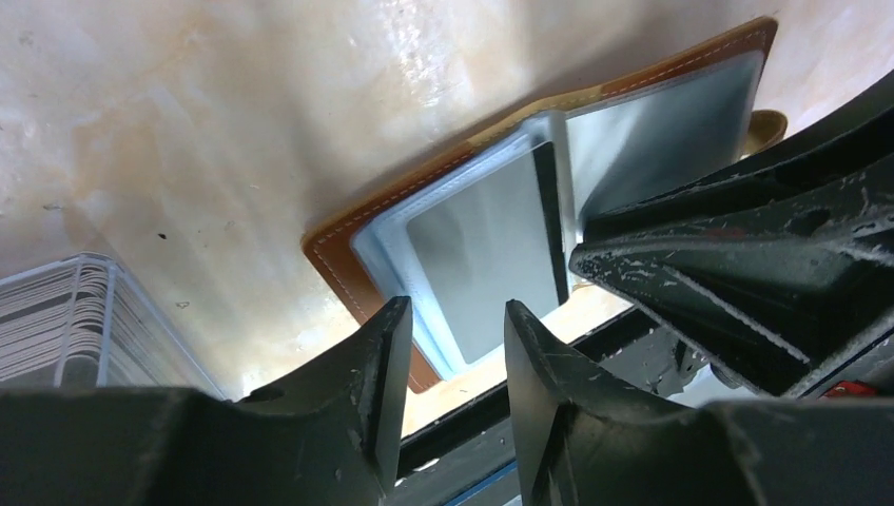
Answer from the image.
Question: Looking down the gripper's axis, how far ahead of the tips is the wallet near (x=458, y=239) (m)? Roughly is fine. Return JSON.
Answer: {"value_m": 0.02}

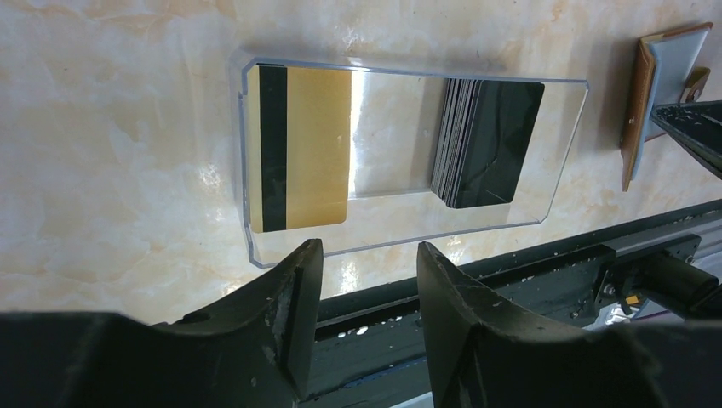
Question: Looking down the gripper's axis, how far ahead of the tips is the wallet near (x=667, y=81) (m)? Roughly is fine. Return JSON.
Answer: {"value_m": 0.23}

